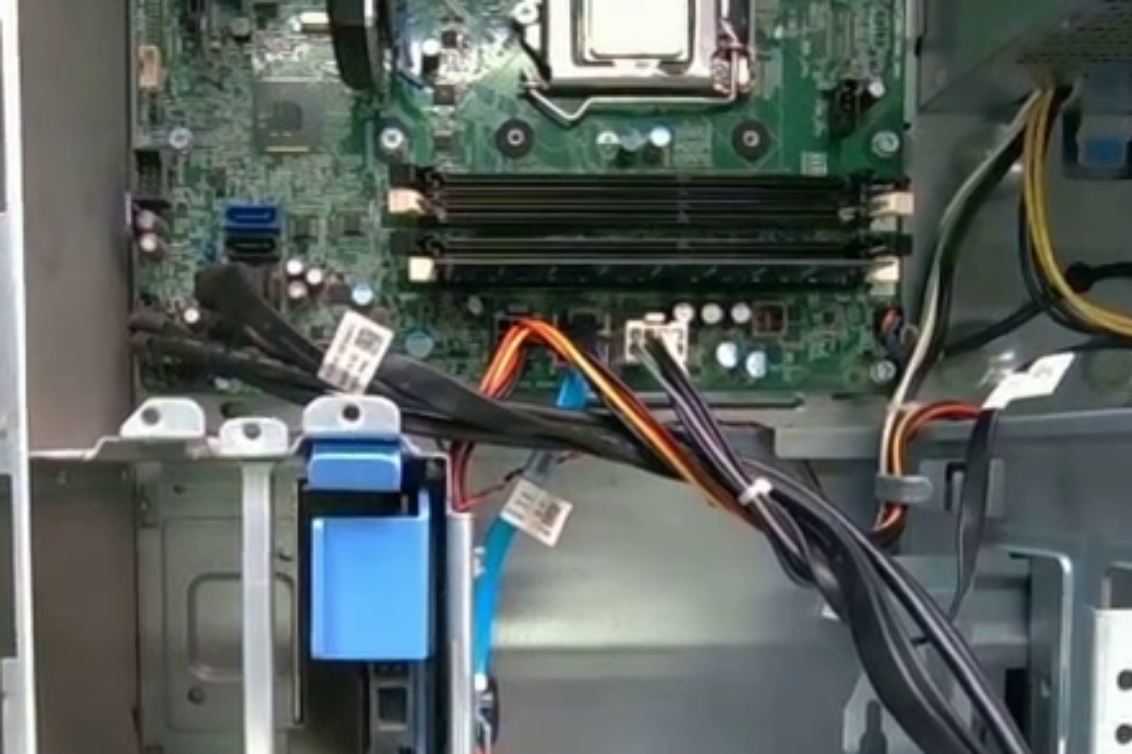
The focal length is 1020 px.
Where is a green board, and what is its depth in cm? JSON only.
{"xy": [245, 114], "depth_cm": 31.8}
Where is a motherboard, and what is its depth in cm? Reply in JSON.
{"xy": [604, 114], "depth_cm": 32.0}
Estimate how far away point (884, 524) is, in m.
0.31
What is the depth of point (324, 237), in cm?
32.0
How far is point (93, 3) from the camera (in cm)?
28.3
